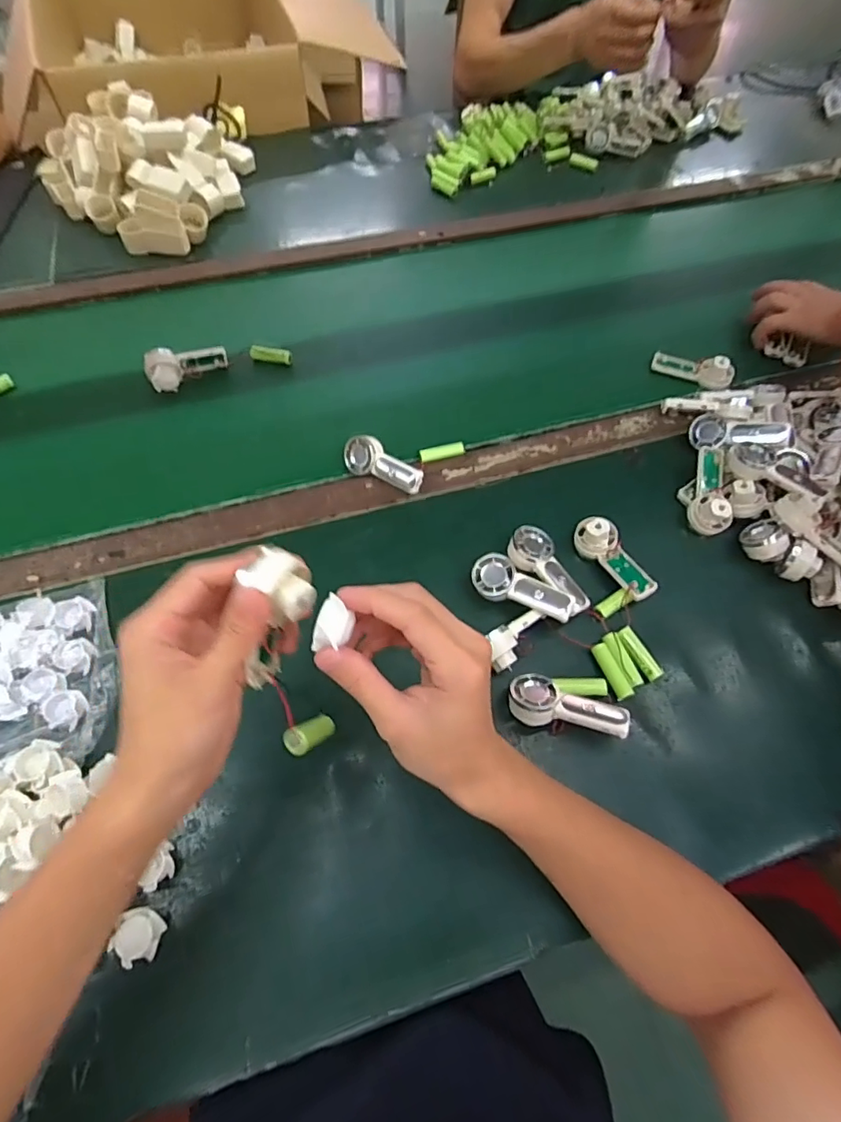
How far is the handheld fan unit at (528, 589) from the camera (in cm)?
48.6
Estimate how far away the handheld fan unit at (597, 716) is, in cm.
43.6
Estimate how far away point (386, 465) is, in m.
0.55
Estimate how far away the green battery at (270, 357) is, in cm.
67.6
